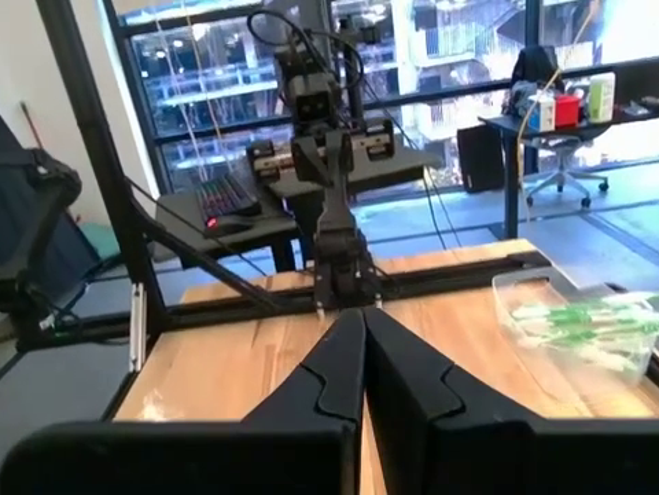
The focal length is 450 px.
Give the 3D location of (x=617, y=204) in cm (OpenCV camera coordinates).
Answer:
(213.6, -32.1, 328.1)

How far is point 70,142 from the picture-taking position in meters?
3.476

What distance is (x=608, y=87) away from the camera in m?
2.206

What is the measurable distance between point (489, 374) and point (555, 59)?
3270 millimetres

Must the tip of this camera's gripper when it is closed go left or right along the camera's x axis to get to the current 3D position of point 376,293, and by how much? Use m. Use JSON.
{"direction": "right", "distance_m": 0.078}

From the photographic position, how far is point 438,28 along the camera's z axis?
348.8 cm

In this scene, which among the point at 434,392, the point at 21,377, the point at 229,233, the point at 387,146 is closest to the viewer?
the point at 434,392

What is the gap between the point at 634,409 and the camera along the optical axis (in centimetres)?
51.9

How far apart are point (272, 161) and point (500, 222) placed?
3062mm

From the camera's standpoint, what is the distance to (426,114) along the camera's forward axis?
3738mm

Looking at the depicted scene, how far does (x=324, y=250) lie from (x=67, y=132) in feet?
11.406

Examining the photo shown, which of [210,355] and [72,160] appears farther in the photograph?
[72,160]

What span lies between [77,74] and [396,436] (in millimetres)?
763

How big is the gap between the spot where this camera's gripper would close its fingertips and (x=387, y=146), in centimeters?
48.9

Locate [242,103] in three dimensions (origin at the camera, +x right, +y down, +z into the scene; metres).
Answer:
(-0.712, -1.171, 3.605)

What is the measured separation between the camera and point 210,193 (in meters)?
1.443

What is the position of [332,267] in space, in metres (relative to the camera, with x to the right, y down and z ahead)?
(0.006, 0.037, 0.834)

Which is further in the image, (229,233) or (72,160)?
(72,160)

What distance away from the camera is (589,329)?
0.569 m

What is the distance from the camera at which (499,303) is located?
73.1 cm

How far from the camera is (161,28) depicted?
342.0 cm

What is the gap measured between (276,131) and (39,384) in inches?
96.99

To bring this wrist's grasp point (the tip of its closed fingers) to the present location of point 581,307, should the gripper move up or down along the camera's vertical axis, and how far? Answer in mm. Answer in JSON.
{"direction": "down", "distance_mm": 64}

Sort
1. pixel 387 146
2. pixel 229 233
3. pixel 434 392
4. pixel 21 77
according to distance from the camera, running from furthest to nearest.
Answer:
pixel 21 77 > pixel 229 233 > pixel 387 146 > pixel 434 392

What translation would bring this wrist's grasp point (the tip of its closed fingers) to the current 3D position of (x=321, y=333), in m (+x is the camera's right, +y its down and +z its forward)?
(-0.023, 0.129, 0.656)

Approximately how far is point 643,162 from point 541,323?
4.125 metres

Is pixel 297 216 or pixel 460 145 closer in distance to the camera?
pixel 297 216
